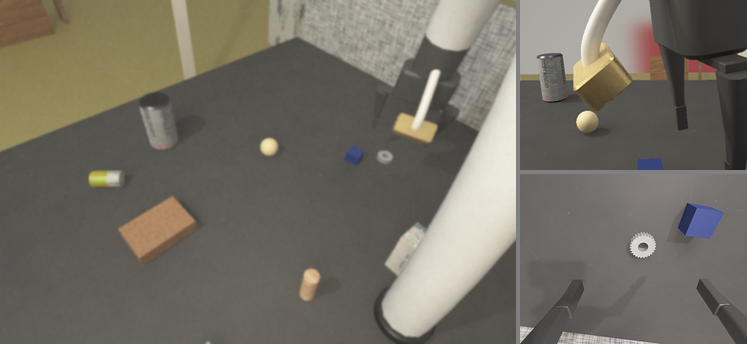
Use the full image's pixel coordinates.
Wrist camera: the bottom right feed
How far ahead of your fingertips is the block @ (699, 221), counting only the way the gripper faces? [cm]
About 5.0 cm along the axis.
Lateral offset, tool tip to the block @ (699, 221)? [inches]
Approximately 2.6 in right.
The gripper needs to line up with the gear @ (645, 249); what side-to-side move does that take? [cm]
Just about 1.1 cm right.
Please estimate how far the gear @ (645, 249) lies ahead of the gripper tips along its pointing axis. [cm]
It's 6.9 cm.
